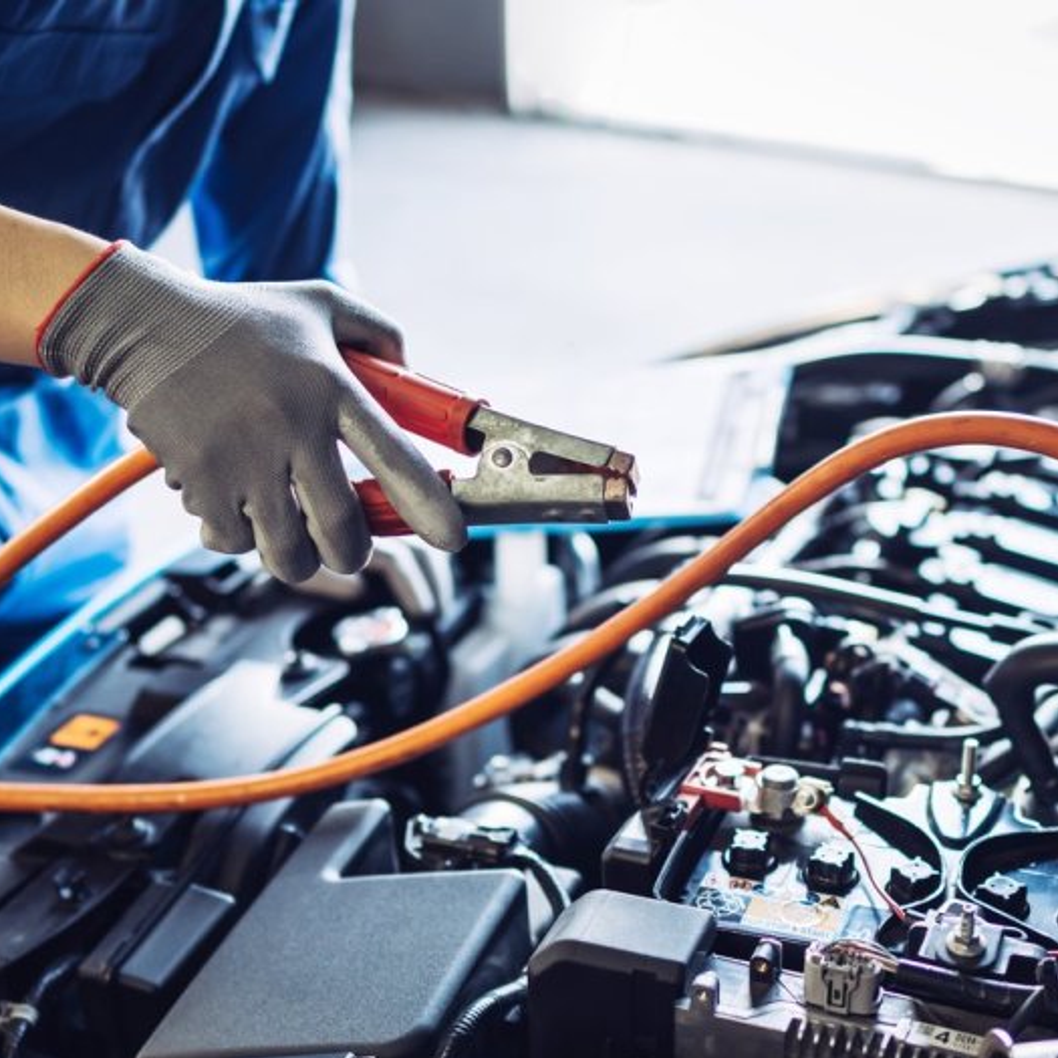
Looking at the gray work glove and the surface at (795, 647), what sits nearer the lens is the gray work glove.
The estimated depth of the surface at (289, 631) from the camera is 57.7 inches.
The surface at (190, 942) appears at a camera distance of 46.4 inches.
